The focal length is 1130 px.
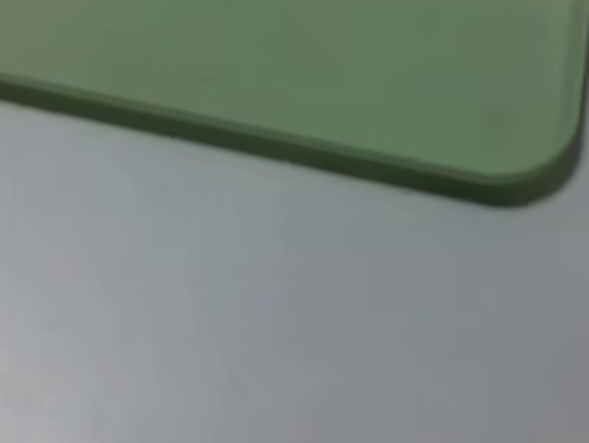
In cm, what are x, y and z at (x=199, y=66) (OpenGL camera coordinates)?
(-3.6, 5.8, -42.3)

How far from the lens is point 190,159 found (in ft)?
1.330

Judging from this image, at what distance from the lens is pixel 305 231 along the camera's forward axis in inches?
15.48

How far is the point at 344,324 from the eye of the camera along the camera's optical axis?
377 mm

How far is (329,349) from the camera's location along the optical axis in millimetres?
373

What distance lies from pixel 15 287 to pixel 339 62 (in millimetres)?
144

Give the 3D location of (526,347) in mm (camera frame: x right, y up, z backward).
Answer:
(76, -41, -376)

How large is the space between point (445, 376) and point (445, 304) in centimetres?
2.6

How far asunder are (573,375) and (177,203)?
14.5cm

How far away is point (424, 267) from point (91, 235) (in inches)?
4.51

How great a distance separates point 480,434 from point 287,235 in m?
0.092

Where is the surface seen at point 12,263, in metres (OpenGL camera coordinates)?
(-0.095, -0.014, -0.384)

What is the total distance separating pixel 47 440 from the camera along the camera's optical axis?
14.02 inches

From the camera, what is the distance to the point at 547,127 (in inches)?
16.30

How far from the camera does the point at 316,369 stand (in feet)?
1.213

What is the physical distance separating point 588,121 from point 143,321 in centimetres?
17.8

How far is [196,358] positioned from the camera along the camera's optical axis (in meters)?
0.370

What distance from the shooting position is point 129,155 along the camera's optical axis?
1.330ft
